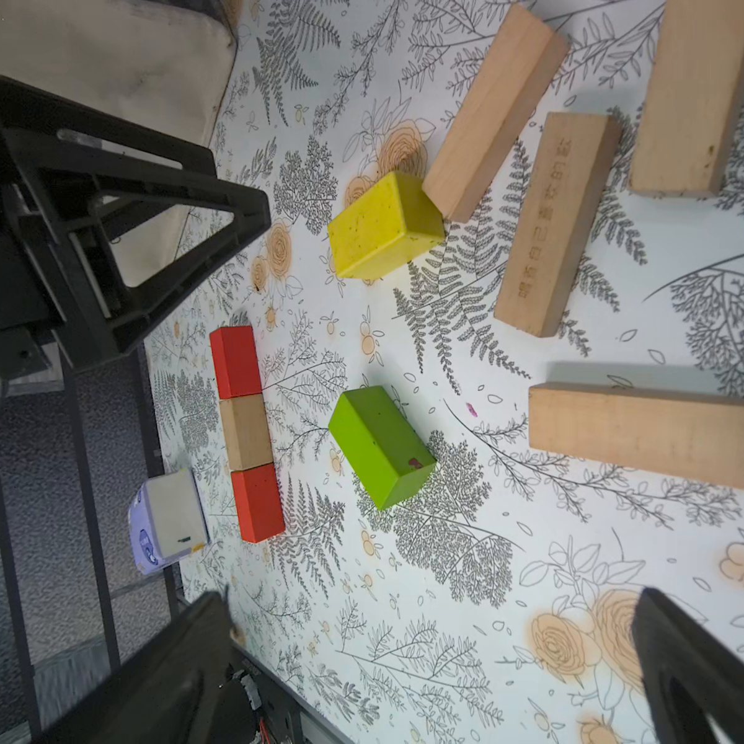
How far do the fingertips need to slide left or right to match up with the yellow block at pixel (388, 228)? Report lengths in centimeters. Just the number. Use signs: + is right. -2.0
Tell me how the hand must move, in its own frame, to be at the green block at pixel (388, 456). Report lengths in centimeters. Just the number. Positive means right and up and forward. [-2.1, -5.0, 12.1]
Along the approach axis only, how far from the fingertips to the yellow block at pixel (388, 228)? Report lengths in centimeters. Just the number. 14.9
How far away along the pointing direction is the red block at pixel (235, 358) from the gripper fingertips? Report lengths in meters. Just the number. 0.275
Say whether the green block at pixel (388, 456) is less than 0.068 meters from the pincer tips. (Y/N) N
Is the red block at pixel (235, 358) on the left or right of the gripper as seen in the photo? left
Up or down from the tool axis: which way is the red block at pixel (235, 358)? down
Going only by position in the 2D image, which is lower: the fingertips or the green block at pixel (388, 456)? the fingertips
